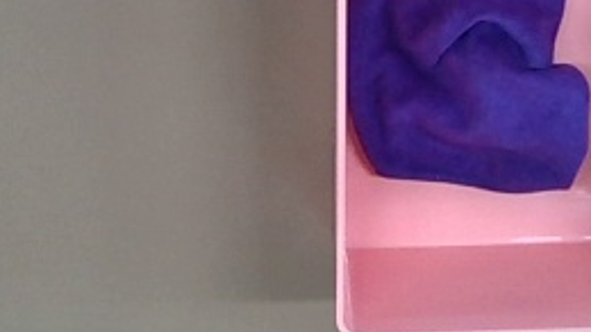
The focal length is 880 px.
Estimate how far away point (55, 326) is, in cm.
64.1
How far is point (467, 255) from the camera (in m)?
0.62
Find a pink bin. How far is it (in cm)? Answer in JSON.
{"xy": [542, 310], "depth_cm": 55.1}
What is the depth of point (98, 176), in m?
0.61
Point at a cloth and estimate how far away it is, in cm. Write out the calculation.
Location: (462, 71)
Edges: (346, 44), (555, 44)
Apparent span = 555 − 346 = 209 px
Physical span ≈ 13.3 cm
Depth = focal length × physical span / apparent span = 880 × 13.3 / 209 = 56.0 cm
